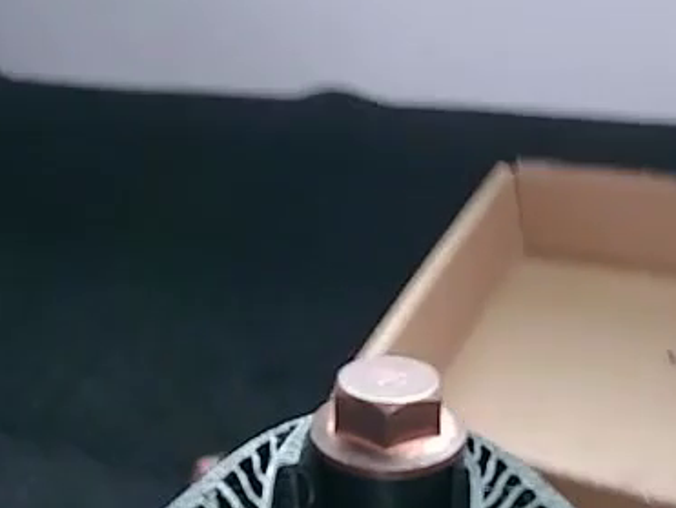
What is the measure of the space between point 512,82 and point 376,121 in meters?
0.082

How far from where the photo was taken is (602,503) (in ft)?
0.678

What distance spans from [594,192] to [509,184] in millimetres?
35

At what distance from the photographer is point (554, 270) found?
344 mm

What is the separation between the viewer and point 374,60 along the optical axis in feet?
1.651

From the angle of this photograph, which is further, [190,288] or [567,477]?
[190,288]

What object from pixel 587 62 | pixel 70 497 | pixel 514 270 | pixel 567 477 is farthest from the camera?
pixel 587 62

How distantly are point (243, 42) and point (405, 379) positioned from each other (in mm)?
457

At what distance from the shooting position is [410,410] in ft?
0.365

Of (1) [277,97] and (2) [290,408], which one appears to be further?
(1) [277,97]

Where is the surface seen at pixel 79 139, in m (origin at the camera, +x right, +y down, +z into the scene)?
(-0.165, -0.073, 0.550)

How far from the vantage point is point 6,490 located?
0.979 feet

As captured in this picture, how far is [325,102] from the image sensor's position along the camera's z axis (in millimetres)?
532

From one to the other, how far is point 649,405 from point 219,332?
0.574 ft

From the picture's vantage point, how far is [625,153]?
41.7cm

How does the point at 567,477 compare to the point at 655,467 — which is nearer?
the point at 567,477

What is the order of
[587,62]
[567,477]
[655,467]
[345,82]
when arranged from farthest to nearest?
[345,82] > [587,62] > [655,467] > [567,477]

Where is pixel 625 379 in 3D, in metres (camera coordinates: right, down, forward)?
(0.101, 0.044, 0.282)

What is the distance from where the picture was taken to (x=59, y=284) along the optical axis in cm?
40.5

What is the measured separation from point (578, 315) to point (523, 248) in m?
0.049

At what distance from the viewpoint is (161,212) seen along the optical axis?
44.8 centimetres

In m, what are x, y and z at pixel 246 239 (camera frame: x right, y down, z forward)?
(-0.044, -0.007, 0.408)
